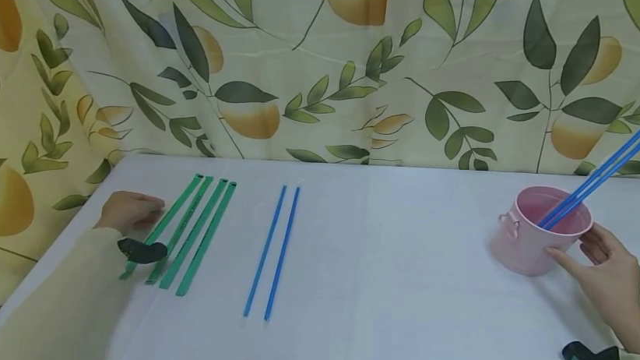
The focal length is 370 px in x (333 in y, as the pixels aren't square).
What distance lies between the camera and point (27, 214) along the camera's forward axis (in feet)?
1.920

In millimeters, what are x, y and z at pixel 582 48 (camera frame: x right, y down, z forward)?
(362, -202, 494)

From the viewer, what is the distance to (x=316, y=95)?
23.49 inches

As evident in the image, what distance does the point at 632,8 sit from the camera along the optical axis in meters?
0.444

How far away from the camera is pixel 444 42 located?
0.505m

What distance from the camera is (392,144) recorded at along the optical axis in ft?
2.178

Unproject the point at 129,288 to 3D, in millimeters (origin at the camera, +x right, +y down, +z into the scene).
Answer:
(-260, 165, 528)

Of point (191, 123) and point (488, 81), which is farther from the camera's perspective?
point (191, 123)

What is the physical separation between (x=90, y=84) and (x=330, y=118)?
0.402 metres

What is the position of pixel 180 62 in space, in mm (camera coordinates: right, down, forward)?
(-219, -206, 599)

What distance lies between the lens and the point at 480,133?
2.006 feet

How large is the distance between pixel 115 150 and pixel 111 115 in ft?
0.323

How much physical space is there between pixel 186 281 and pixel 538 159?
621 mm

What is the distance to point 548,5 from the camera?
17.41 inches

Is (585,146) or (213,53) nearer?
(213,53)

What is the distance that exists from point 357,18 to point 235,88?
8.83 inches

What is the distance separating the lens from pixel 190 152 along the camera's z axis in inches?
28.96

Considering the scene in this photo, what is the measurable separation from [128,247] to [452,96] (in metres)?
0.516

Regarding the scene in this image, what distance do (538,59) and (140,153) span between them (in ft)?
2.373

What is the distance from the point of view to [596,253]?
1.507 feet
